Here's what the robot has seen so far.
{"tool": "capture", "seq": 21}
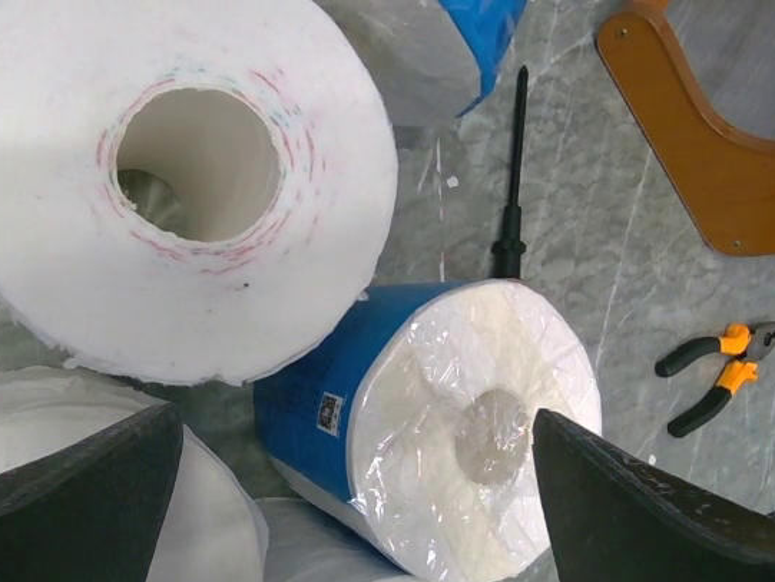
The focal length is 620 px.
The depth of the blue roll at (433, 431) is 8.1 inches.
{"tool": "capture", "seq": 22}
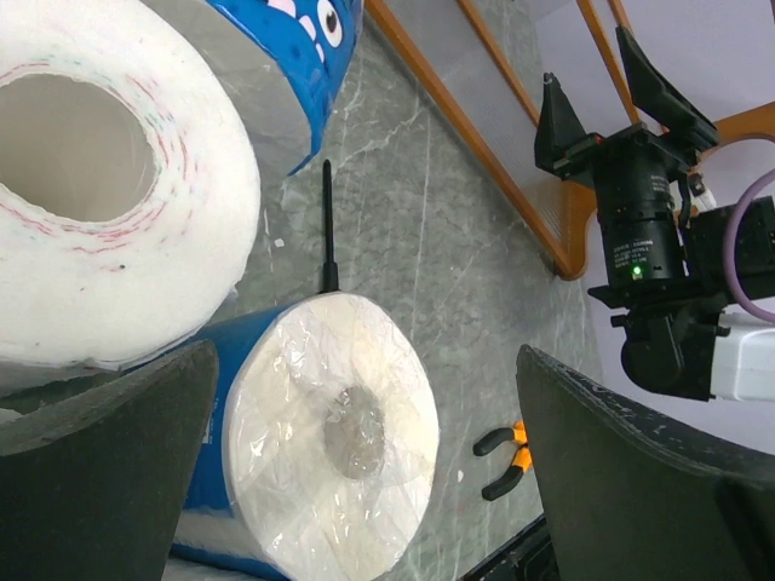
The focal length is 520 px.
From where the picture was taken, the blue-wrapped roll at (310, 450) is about 7.1 inches away.
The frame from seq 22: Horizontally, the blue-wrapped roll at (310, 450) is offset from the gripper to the left.
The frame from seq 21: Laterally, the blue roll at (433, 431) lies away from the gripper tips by 0.9 inches to the right.
